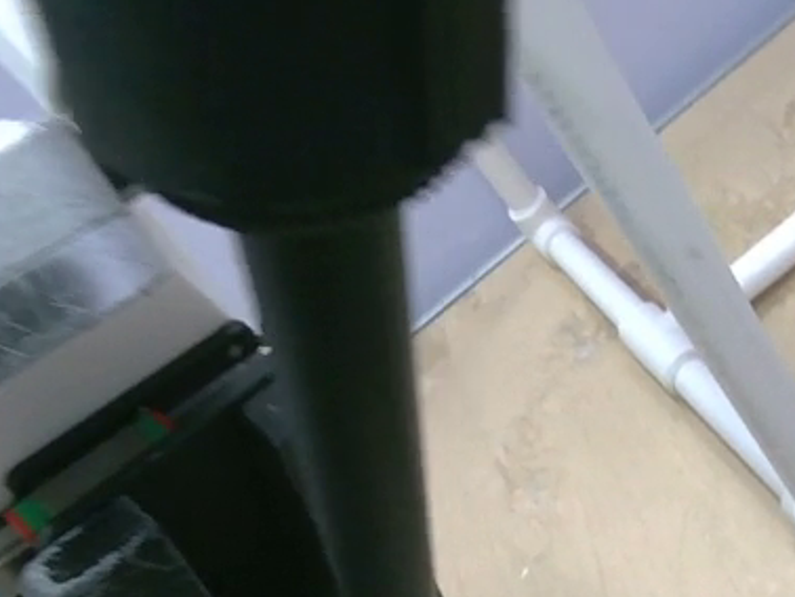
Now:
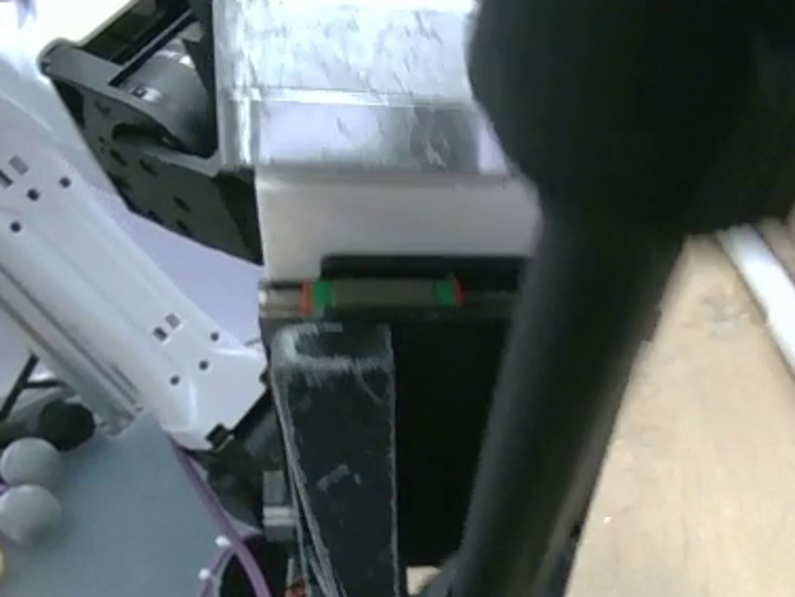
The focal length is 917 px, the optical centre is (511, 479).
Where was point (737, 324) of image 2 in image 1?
[596, 345]
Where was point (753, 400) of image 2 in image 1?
[629, 415]
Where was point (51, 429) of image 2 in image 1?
out of view
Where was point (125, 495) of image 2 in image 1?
out of view
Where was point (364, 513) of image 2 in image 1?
moved
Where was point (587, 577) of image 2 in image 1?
out of view
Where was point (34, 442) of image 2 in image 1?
out of view
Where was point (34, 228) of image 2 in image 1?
out of view
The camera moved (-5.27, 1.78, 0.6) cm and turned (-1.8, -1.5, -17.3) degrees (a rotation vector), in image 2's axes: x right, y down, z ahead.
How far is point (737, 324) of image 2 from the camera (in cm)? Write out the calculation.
Match in image 1: (596, 345)
Lens distortion: small
Without the rotation = (596, 345) rotated by (1.8, 1.5, 17.3) degrees = (661, 351)
Disparity in x = 661 - 737 = -76 px
Pixels from centre = 661 - 511 = 150 px
Depth = (focal length * move right - pixels from centre * move ahead) / disparity = (917 * (-5.27) - 150 * 0.6) / (-76) = (-4832.59 - 90) / (-76) = -4922.59 / (-76) = 64.8 cm
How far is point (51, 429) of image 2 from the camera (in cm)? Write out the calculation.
Match in image 1: out of view, so can't triangulate
Depth: about 87.3 cm
